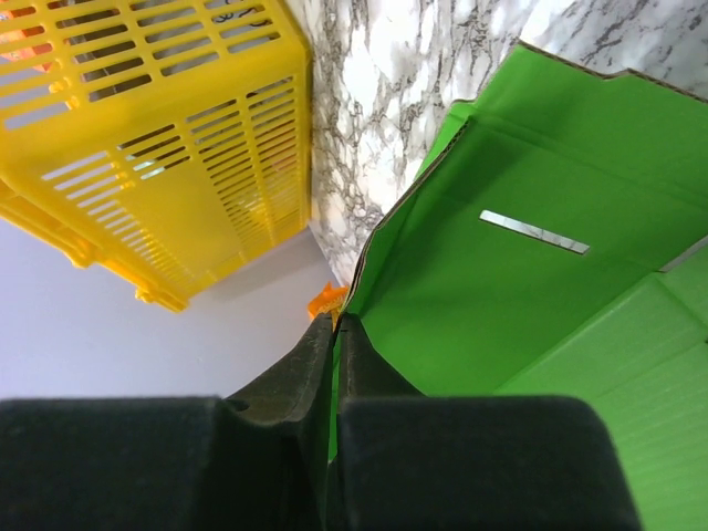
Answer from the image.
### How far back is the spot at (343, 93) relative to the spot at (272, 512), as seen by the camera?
0.267 m

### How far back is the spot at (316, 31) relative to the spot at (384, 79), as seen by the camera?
0.061 m

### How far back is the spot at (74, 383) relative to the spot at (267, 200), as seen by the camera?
0.137 m

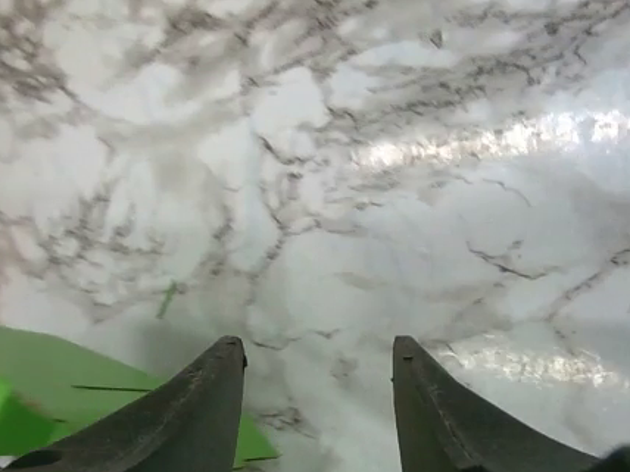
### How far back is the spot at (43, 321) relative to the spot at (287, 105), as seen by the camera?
0.155 m

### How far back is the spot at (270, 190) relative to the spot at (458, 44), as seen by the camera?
0.062 m

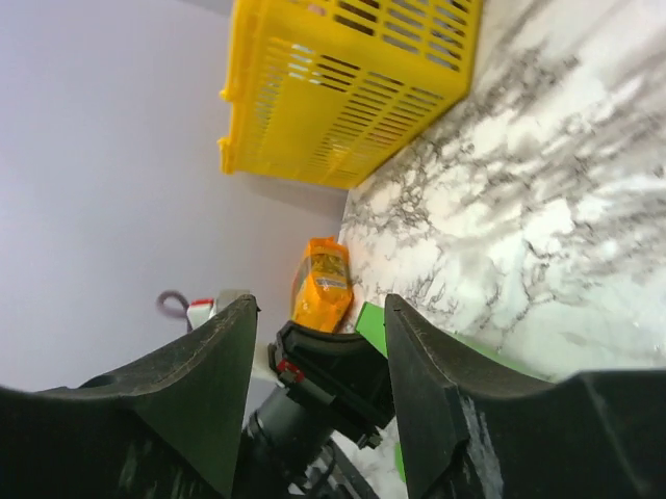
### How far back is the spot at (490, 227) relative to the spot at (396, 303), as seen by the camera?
0.205 m

